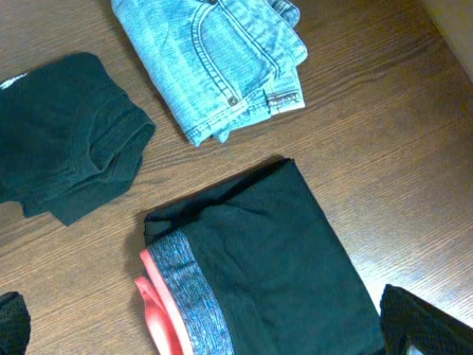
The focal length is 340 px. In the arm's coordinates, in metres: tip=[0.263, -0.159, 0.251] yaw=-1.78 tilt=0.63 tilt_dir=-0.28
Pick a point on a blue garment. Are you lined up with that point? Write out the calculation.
Blue garment: at (220, 48)
Where the gripper would land if lowered straight down: (178, 271)
Error right in the image: about 0.041 m
Error up in the image: about 0.221 m
Image right, in the arm's axes = (cos(yaw), sin(yaw)) = (cos(-1.78), sin(-1.78)) = (-0.208, -0.978)
Image up, in the arm's axes = (-sin(yaw), cos(yaw)) = (0.978, -0.208)
Move = error right * image right + error up * image up = 0.041 * (-0.208, -0.978) + 0.221 * (0.978, -0.208) = (0.208, -0.086) m
Goal = tip + move = (0.263, -0.159) + (0.208, -0.086) = (0.471, -0.245) m
Distance to move = sqrt(0.208^2 + (-0.086)^2) = 0.225 m
Lined up (within 0.02 m)? 0.225 >= 0.02, so no
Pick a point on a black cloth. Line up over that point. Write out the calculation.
Black cloth: at (272, 259)
Where the gripper would land if lowered straight down: (178, 271)
Error right in the image: about 0.092 m
Error up in the image: about 0.011 m
Image right, in the arm's axes = (cos(yaw), sin(yaw)) = (cos(-1.78), sin(-1.78)) = (-0.208, -0.978)
Image up, in the arm's axes = (-sin(yaw), cos(yaw)) = (0.978, -0.208)
Move = error right * image right + error up * image up = 0.092 * (-0.208, -0.978) + 0.011 * (0.978, -0.208) = (-0.008, -0.092) m
Goal = tip + move = (0.263, -0.159) + (-0.008, -0.092) = (0.255, -0.251) m
Distance to move = sqrt((-0.008)^2 + (-0.092)^2) = 0.092 m
Lined up to begin with (within 0.02 m)? 0.092 >= 0.02, so no
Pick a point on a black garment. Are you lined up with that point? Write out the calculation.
Black garment: at (60, 129)
Where the gripper would land if lowered straight down: (178, 271)
Error right in the image: about -0.117 m
Error up in the image: about 0.135 m
Image right, in the arm's axes = (cos(yaw), sin(yaw)) = (cos(-1.78), sin(-1.78)) = (-0.208, -0.978)
Image up, in the arm's axes = (-sin(yaw), cos(yaw)) = (0.978, -0.208)
Move = error right * image right + error up * image up = -0.117 * (-0.208, -0.978) + 0.135 * (0.978, -0.208) = (0.156, 0.086) m
Goal = tip + move = (0.263, -0.159) + (0.156, 0.086) = (0.419, -0.073) m
Distance to move = sqrt(0.156^2 + 0.086^2) = 0.178 m
Lined up (within 0.02 m)? 0.178 >= 0.02, so no
